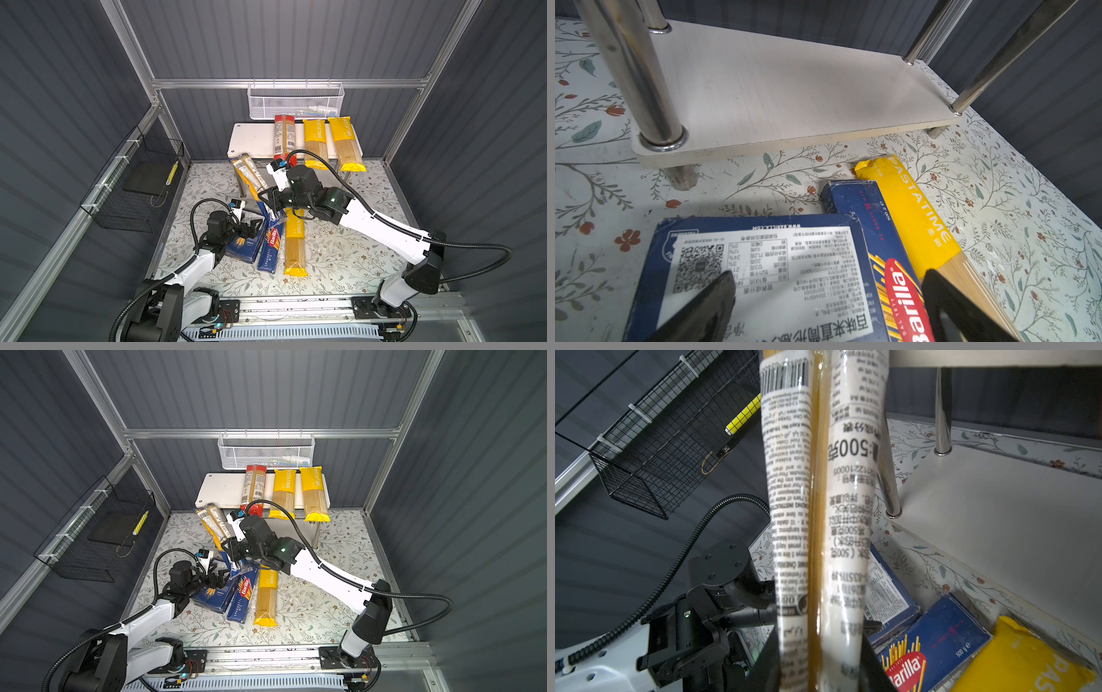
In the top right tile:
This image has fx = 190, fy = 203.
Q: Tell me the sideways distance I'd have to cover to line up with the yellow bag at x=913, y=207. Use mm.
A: Around 116 mm right.
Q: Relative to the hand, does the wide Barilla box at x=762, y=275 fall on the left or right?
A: Should be left.
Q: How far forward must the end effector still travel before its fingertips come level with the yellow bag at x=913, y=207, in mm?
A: 147 mm along the approach axis.
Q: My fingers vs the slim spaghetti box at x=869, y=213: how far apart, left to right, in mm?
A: Best guess: 46 mm right.
